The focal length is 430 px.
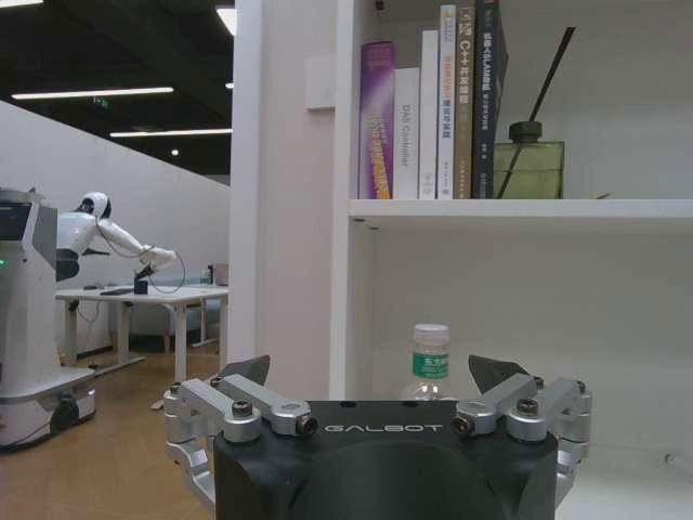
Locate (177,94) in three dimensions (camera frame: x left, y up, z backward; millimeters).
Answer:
(2721, 2736, -6859)

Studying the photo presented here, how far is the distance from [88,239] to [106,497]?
1.54 metres

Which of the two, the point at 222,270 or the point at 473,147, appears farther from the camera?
the point at 222,270

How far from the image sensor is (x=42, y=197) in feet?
7.51

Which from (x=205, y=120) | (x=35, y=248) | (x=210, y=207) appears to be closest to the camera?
(x=35, y=248)

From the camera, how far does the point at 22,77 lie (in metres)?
6.38

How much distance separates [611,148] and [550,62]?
0.16 m

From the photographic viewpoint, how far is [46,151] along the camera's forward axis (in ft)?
11.93

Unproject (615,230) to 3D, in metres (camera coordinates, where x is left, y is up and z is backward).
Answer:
(-0.357, 0.046, -0.562)

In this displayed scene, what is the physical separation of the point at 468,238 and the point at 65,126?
4.28 meters

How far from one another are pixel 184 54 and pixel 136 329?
3524mm

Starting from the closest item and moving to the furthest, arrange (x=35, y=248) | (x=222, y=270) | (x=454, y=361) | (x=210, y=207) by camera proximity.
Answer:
(x=454, y=361) → (x=35, y=248) → (x=222, y=270) → (x=210, y=207)

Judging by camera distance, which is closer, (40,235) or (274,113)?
(274,113)

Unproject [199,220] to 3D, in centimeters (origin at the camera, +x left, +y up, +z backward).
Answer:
(198.3, 60.1, -578.8)

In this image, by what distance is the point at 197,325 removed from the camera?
472.6cm

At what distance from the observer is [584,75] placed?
0.65 meters

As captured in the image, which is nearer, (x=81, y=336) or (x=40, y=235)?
(x=40, y=235)

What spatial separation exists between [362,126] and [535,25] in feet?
1.19

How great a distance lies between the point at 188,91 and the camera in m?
6.22

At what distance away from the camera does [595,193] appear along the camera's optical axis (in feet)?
2.12

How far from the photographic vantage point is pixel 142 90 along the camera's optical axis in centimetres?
622.7

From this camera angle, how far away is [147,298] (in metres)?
2.93

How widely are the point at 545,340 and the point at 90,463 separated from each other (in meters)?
2.22
